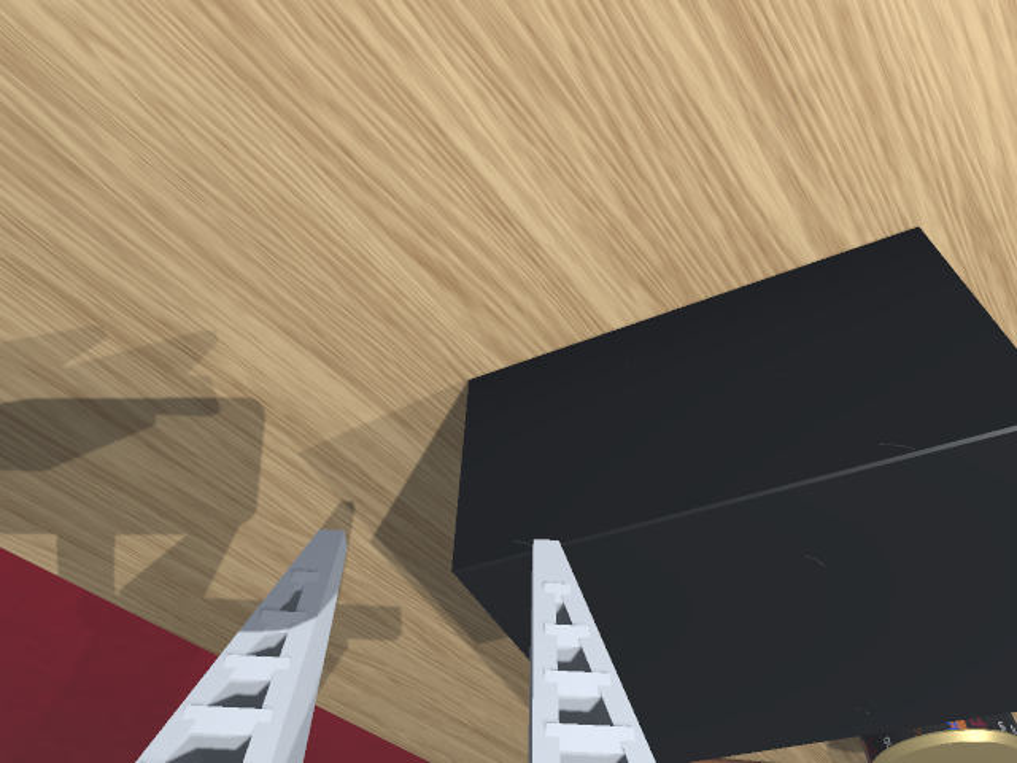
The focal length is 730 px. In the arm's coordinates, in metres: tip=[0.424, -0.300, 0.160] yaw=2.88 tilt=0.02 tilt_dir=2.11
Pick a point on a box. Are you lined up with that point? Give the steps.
Box: at (769, 503)
Going straight down, the gripper lands at: (478, 185)
Gap right in the image ≈ 0.080 m
Gap up in the image ≈ -0.044 m
Image right, in the arm's axes = (cos(yaw), sin(yaw)) = (cos(2.88), sin(2.88)) = (-0.966, 0.259)
Image up, in the arm's axes = (-sin(yaw), cos(yaw)) = (-0.259, -0.966)
Move = gap right * image right + gap up * image up = 0.080 * (-0.966, 0.259) + (-0.044) * (-0.259, -0.966) = (-0.066, 0.063) m
Goal = tip + move = (0.424, -0.300) + (-0.066, 0.063) = (0.358, -0.237) m
Distance to move = sqrt((-0.066)^2 + 0.063^2) = 0.091 m
Lined up (within 0.02 m)? 0.091 >= 0.02, so no
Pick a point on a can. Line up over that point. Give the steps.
Can: at (947, 743)
Going straight down, the gripper lands at: (478, 185)
Gap right in the image ≈ 0.259 m
Gap up in the image ≈ -0.304 m
Image right, in the arm's axes = (cos(yaw), sin(yaw)) = (cos(2.88), sin(2.88)) = (-0.966, 0.259)
Image up, in the arm's axes = (-sin(yaw), cos(yaw)) = (-0.259, -0.966)
Move = gap right * image right + gap up * image up = 0.259 * (-0.966, 0.259) + (-0.304) * (-0.259, -0.966) = (-0.171, 0.361) m
Goal = tip + move = (0.424, -0.300) + (-0.171, 0.361) = (0.253, 0.061) m
Distance to move = sqrt((-0.171)^2 + 0.361^2) = 0.399 m
Lined up to begin with (within 0.02 m)? 0.399 >= 0.02, so no
